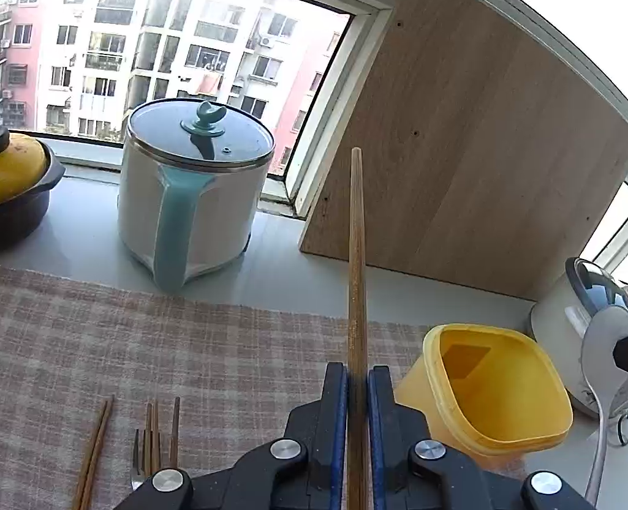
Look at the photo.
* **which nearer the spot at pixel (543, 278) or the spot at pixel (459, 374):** spot at pixel (459, 374)
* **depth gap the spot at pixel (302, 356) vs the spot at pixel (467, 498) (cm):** 33.1
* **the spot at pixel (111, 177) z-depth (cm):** 49.8
